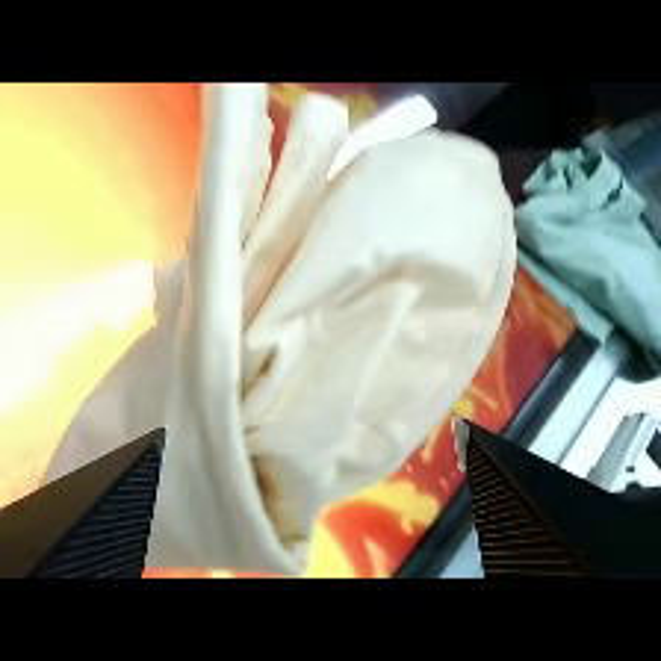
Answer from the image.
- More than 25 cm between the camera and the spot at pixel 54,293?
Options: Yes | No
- Yes
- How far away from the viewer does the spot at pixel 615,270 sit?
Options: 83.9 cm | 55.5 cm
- 83.9 cm
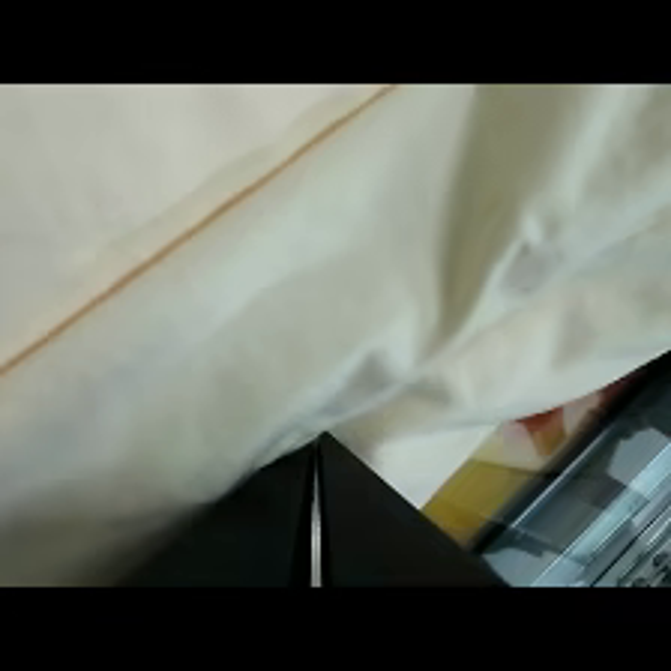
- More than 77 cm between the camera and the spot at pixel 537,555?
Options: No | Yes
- No
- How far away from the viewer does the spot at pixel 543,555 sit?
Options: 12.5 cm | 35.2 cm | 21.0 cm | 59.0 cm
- 35.2 cm
